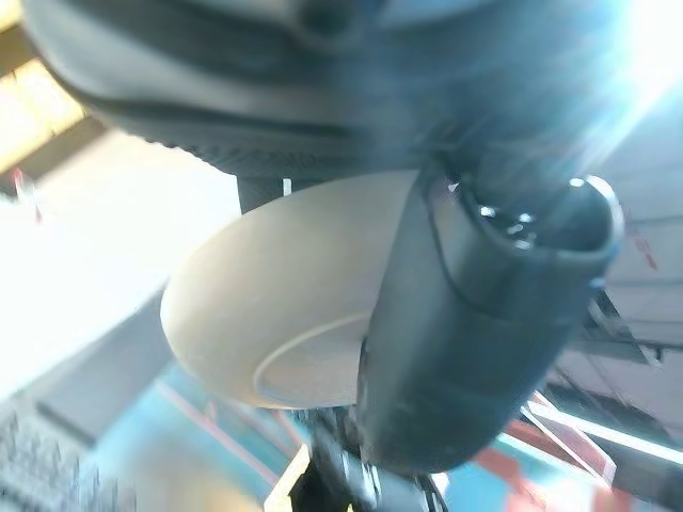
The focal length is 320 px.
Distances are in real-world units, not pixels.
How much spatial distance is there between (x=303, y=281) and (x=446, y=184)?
1.74 inches

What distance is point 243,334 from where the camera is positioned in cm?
9.6

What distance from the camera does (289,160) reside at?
7.0 centimetres

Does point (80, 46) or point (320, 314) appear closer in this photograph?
point (80, 46)

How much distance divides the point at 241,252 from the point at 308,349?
35 millimetres

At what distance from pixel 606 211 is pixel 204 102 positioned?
0.236 feet

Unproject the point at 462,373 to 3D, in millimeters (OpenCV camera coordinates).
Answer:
(21, 21, 65)

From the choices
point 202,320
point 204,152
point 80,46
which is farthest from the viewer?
point 202,320

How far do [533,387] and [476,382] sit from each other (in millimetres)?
13

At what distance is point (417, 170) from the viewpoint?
0.07 m

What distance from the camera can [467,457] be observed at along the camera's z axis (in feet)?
0.28

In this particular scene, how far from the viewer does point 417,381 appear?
70mm

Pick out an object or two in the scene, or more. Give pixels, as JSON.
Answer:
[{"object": "plate", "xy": [276, 309]}]

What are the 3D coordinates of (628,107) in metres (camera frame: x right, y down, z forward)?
(0.049, -0.029, 0.059)

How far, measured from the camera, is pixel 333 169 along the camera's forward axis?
0.07 meters

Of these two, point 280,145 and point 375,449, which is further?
point 375,449

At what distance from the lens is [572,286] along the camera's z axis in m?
0.05

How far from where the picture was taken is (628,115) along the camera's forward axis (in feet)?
0.20
